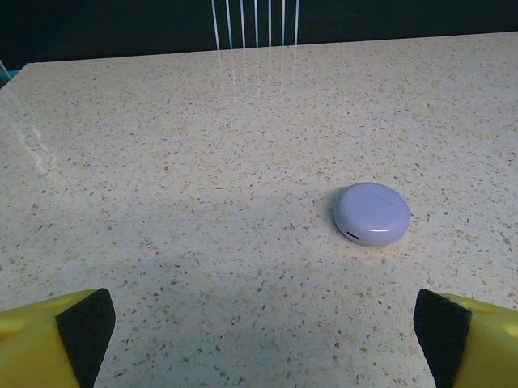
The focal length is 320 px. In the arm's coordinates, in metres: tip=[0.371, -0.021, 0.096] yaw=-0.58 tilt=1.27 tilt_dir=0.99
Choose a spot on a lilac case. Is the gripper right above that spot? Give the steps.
Lilac case: pixel (371, 212)
Spot straight below the gripper: below the picture
Error right in the picture ≈ 0.068 m
Error up in the picture ≈ 0.095 m
Picture right, in the arm's axes = (cos(yaw), sin(yaw)) = (cos(-0.58), sin(-0.58)) = (0.836, -0.548)
Picture up, in the arm's axes = (-sin(yaw), cos(yaw)) = (0.548, 0.836)
Move = error right · picture right + error up · picture up = 0.068 · (0.836, -0.548) + 0.095 · (0.548, 0.836) = (0.109, 0.042) m
Target = tip + move = (0.371, -0.021) + (0.109, 0.042) = (0.480, 0.021) m
Distance to move = √(0.109² + 0.042²) = 0.117 m
Lined up (within 0.02 m)? 0.117 ≥ 0.02, so no
